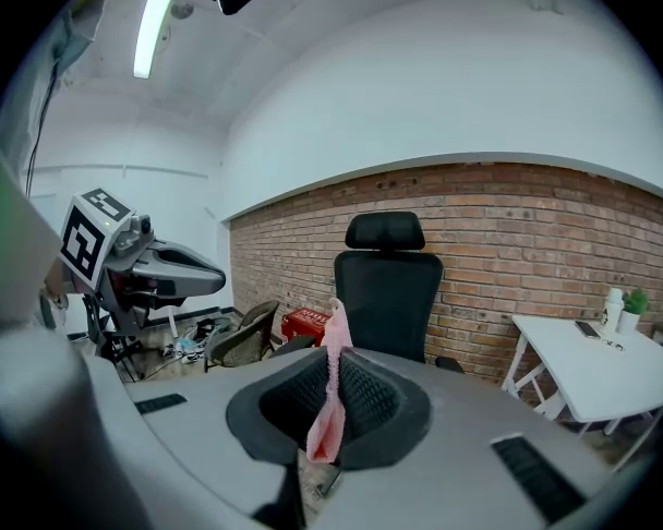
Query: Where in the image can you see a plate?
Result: Not in frame
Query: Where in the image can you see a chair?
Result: (389, 290)
